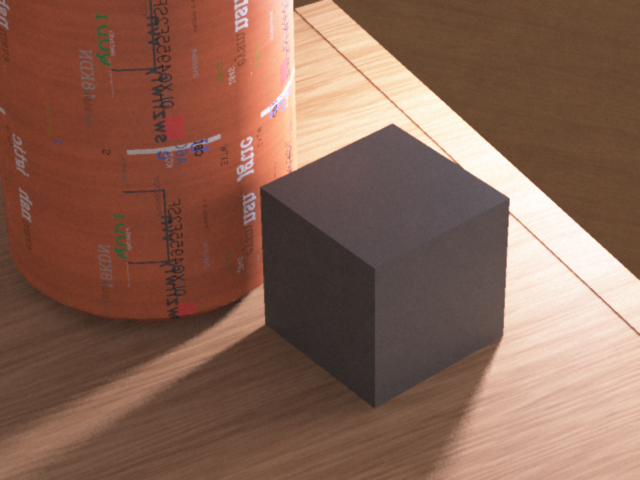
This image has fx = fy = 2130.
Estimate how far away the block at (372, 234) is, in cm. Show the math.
Physical size ~ 7.0 cm
Endpoints: (327, 154), (447, 367)
Size in the image = sqrt((447 - 327)**2 + (367 - 154)**2) = 244 px
Depth = focal length * physical size / size in the image = 2130 * 7.0 / 244 = 61.1 cm
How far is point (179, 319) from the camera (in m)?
0.629
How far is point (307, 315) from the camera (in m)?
0.605
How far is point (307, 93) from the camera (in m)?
0.726
